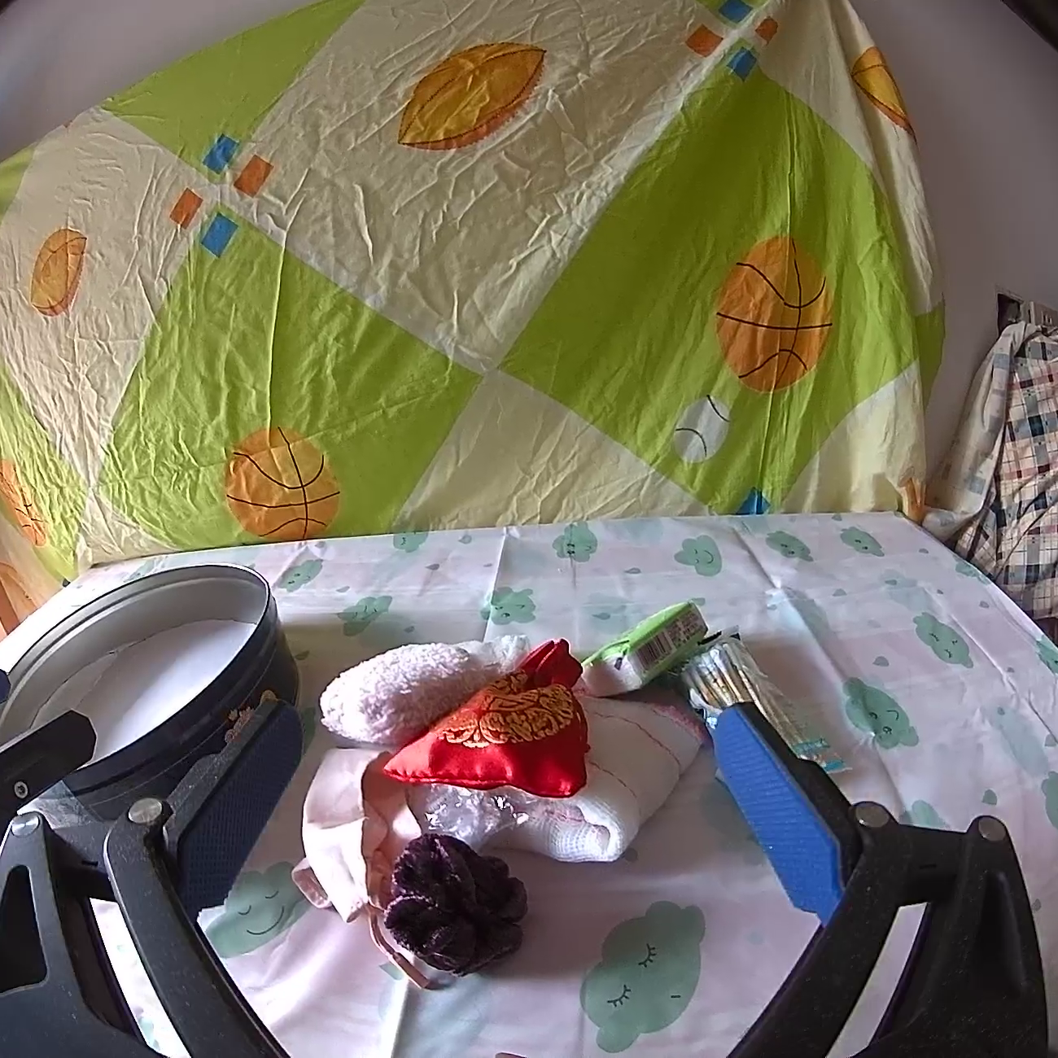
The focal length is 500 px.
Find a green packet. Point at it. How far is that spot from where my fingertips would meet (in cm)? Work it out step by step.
Where the fingertips would meet: at (511, 697), depth ≈ 12.9 cm
Green packet: at (657, 648), depth ≈ 26.8 cm
Forward = object depth - fingertip depth = 26.8 - 12.9 = 13.9 cm
Right of the fingertips ≈ 8.2 cm
Down from the fingertips ≈ 1.3 cm
Distance = √(forward² + right² + down²) = √(13.9² + 8.2² + 1.3²) = 16.2 cm
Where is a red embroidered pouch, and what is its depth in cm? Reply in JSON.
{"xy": [502, 745], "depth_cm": 18.4}
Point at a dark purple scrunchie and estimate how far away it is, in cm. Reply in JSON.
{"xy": [457, 904], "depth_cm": 14.5}
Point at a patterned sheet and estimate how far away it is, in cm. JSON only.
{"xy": [502, 286], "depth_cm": 40.8}
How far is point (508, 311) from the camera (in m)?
0.420
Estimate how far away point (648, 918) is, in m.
0.164
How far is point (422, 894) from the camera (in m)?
0.143
